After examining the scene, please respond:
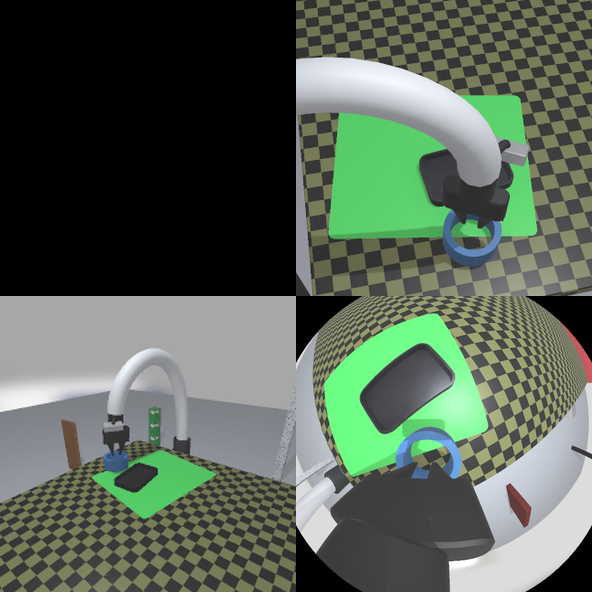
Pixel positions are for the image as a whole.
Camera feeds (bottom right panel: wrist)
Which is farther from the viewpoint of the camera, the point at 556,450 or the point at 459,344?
the point at 556,450

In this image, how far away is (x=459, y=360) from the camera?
0.491 ft

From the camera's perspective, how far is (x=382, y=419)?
0.171m

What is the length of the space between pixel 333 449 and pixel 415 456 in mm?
267

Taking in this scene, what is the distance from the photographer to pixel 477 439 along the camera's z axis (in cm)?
19.3

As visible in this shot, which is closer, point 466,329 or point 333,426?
point 466,329

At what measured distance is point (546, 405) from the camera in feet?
0.569

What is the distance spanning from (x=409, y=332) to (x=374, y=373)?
0.116 meters

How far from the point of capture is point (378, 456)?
0.637 feet

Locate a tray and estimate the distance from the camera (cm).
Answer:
(405,387), 15.8 cm

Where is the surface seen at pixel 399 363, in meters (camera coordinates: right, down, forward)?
(-0.082, -0.150, 0.143)

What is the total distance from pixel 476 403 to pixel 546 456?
5.524ft

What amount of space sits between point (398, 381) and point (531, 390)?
0.289m

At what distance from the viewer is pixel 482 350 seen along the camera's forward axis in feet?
0.466

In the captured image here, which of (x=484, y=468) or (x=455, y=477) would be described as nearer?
(x=455, y=477)

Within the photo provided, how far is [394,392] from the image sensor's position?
6.26 inches

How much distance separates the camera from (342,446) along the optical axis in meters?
0.184

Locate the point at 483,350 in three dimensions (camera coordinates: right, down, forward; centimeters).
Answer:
(8.0, -18.9, 14.2)
